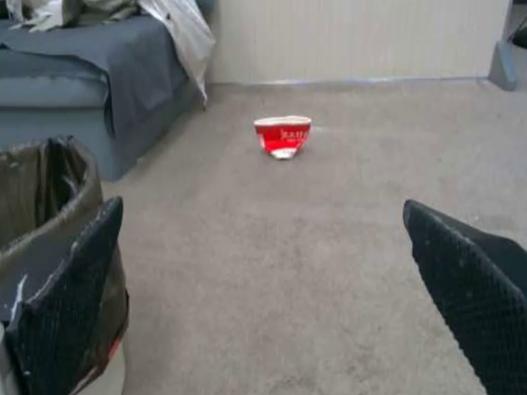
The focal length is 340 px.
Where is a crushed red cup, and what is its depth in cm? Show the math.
Location: (281, 135)
Edge pixels: (258, 137), (306, 137)
Size in pixels = 306 - 258 = 48 px
Actual size ~ 13.5 cm
Depth = focal length * actual size / size in pixels = 340 * 13.5 / 48 = 95.6 cm
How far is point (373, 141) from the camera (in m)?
1.00
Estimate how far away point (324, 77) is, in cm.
144.9
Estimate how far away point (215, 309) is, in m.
0.57
